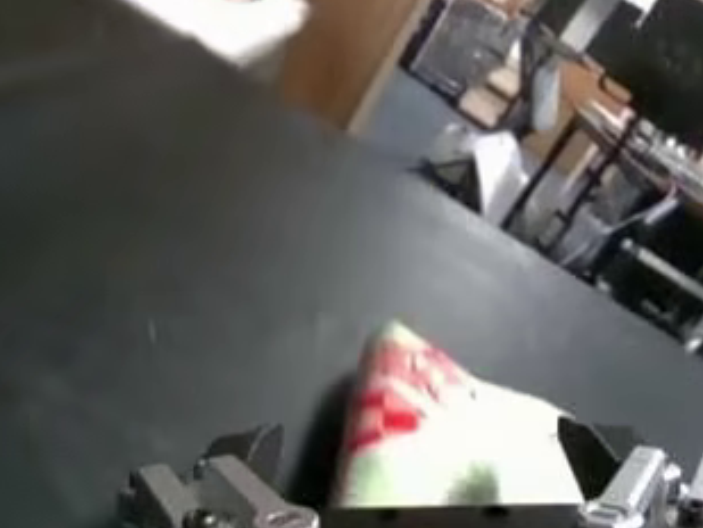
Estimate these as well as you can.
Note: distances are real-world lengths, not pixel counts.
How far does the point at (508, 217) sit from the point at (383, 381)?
127.9 in
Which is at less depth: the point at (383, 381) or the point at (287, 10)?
the point at (383, 381)
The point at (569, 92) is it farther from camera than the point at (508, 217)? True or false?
true
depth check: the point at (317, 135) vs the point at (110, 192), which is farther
the point at (317, 135)
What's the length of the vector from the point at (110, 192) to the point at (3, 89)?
3.2 in
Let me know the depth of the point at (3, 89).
13.9 in
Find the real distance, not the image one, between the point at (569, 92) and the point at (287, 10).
141.3 in
